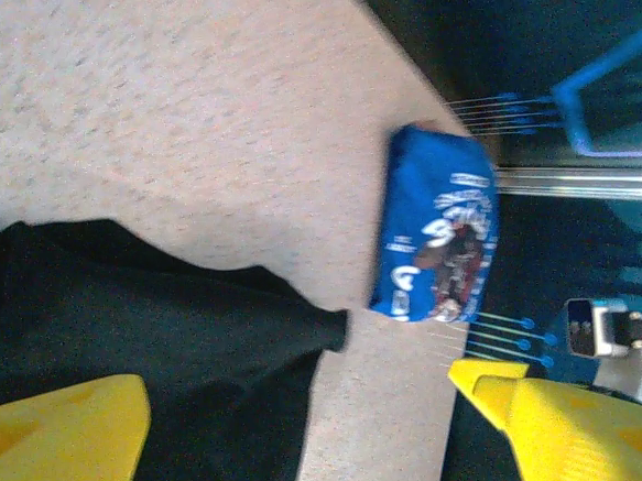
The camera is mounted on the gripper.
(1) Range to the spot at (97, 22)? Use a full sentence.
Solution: The estimated depth of the spot at (97, 22) from the camera is 23.3 cm.
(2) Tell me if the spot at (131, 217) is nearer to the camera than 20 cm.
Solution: no
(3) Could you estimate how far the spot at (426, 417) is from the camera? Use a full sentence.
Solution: Measured from the camera, the spot at (426, 417) is 66.5 cm away.
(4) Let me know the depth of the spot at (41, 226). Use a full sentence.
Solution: In camera coordinates, the spot at (41, 226) has a depth of 22.1 cm.
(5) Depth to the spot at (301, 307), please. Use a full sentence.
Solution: The range from the camera to the spot at (301, 307) is 29.5 cm.
